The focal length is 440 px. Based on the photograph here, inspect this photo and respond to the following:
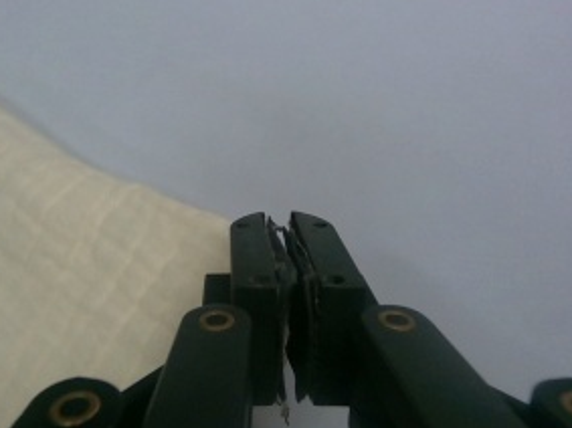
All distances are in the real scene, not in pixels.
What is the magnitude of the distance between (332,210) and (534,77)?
0.347ft

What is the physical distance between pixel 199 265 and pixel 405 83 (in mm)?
113

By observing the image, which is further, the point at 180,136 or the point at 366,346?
the point at 180,136

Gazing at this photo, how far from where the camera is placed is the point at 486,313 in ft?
0.441

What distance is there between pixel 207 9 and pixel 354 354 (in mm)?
176

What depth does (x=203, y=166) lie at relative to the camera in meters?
0.154

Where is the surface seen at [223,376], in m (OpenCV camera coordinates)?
(-0.008, 0.022, 0.058)

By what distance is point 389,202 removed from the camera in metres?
0.151

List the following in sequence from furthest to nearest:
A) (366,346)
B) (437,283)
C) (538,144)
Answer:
(538,144)
(437,283)
(366,346)

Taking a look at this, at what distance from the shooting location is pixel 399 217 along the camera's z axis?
5.87 inches

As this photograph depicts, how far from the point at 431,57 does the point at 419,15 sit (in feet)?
0.090

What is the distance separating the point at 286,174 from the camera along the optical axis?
15.4cm

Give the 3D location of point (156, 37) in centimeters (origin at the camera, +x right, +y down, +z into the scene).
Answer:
(-5.6, -7.7, 18.6)

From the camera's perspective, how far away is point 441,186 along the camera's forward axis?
6.16 inches

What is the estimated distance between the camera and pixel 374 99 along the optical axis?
175 mm

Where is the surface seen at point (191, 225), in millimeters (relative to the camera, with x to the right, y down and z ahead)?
(-29, 3, 133)

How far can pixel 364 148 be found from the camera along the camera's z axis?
163 millimetres

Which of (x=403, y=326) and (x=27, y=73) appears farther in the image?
(x=27, y=73)

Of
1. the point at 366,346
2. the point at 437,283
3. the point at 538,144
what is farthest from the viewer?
the point at 538,144

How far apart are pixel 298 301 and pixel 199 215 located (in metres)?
0.067

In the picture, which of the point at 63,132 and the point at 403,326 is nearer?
the point at 403,326

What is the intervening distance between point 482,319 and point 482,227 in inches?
1.25

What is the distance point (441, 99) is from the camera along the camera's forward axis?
6.96 inches
